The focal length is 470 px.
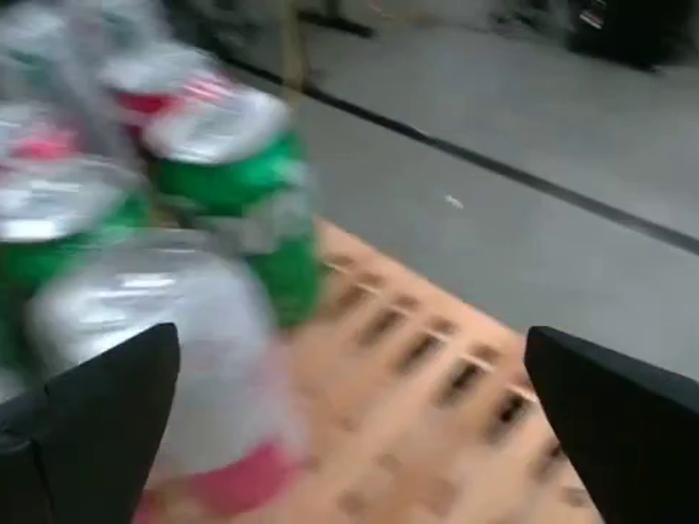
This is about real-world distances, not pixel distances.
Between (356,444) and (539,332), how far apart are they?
0.151 metres

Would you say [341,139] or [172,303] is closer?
[172,303]

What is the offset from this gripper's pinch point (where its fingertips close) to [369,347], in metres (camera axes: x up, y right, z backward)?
(-0.030, 0.007, -0.158)

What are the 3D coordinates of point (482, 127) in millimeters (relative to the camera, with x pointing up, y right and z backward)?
(611, 600, -2169)

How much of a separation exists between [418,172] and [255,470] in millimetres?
1896

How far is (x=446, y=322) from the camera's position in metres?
0.274

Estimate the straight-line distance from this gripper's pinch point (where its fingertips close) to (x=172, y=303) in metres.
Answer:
0.071

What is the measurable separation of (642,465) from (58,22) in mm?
324

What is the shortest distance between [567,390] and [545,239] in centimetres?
167.7

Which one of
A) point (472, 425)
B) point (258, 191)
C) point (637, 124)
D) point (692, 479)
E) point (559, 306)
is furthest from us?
point (637, 124)

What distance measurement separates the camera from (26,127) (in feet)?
0.750

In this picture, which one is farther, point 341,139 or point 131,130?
point 341,139

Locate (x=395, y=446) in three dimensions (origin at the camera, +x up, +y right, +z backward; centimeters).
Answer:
(-8.9, 2.2, -22.9)

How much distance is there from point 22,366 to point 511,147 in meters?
2.091

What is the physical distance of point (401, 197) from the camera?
189.8 centimetres

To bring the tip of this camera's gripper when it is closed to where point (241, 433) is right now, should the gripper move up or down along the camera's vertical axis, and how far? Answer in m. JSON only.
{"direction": "down", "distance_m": 0.045}

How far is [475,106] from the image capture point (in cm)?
229.2

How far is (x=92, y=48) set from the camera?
281mm

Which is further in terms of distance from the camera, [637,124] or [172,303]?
[637,124]

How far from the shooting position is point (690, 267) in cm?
149.8

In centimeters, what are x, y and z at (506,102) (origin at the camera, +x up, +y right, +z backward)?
(76.3, 74.4, -229.0)

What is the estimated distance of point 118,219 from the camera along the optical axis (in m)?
0.181

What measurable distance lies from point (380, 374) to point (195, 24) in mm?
3277

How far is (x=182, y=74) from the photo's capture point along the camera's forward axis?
250 millimetres

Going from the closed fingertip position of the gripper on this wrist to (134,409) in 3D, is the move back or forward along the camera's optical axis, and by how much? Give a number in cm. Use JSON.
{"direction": "back", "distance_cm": 2.9}

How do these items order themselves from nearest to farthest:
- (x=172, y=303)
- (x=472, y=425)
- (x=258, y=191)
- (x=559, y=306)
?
1. (x=172, y=303)
2. (x=258, y=191)
3. (x=472, y=425)
4. (x=559, y=306)

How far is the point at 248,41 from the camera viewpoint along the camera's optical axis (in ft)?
10.374
